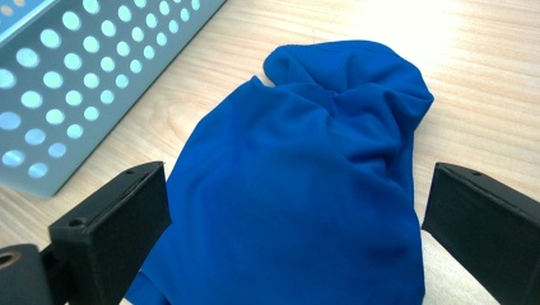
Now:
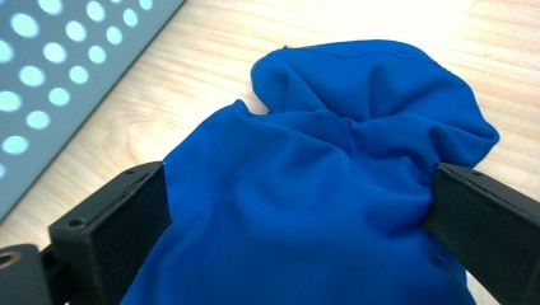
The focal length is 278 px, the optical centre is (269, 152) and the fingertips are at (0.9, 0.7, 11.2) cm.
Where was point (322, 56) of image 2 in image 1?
[315, 50]
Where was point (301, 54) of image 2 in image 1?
[300, 49]
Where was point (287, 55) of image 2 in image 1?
[290, 49]
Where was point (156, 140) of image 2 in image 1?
[189, 115]
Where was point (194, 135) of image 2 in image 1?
[221, 104]
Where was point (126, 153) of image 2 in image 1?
[167, 124]
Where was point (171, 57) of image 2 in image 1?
[201, 57]
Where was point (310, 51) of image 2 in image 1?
[306, 47]
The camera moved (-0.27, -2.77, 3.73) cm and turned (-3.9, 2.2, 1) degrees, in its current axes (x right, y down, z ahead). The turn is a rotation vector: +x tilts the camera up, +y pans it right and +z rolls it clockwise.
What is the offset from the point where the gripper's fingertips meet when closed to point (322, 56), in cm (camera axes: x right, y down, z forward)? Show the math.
Same point in image 1: (315, 50)
Lens distortion: small
Corrected for the turn = (315, 50) rotated by (3.9, -2.2, -1) degrees = (303, 28)
Disparity in y = 28 - 56 = -28 px
Pixels from centre = 28 - 152 = -124 px
Depth = (focal length * move down - pixels from centre * move ahead) / disparity = (278 * (-2.77) - (-124) * 3.73) / (-28) = (-770.06 - (-462.52)) / (-28) = -307.54 / (-28) = 11.0 cm
Right of the camera = (x - centre x) * depth / focal length = (322 - 269) * 11.0 / 278 = 2.1 cm
Down from the camera = (y - centre y) * depth / focal length = (56 - 152) * 11.0 / 278 = -3.8 cm
From the fingertips = (right, down, depth) - fingertips = (2.1, -3.8, 11.0) - (0.9, 0.7, 11.2) = (1.2, -4.5, -0.2) cm
If I closed now, would that point be between the fingertips? no
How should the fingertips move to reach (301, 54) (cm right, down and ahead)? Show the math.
Same point in image 1: (300, 49)
Lens distortion: small
Corrected for the turn = (300, 49) rotated by (3.9, -2.2, -1) degrees = (288, 27)
Disparity in y = 27 - 54 = -27 px
Pixels from centre = 27 - 152 = -125 px
Depth = (focal length * move down - pixels from centre * move ahead) / disparity = (278 * (-2.77) - (-125) * 3.73) / (-27) = (-770.06 - (-466.25)) / (-27) = -303.81 / (-27) = 11.3 cm
Right of the camera = (x - centre x) * depth / focal length = (301 - 269) * 11.3 / 278 = 1.3 cm
Down from the camera = (y - centre y) * depth / focal length = (54 - 152) * 11.3 / 278 = -4.0 cm
From the fingertips = (right, down, depth) - fingertips = (1.3, -4.0, 11.3) - (0.9, 0.7, 11.2) = (0.4, -4.7, 0.1) cm
If I closed now, would that point be between the fingertips? no
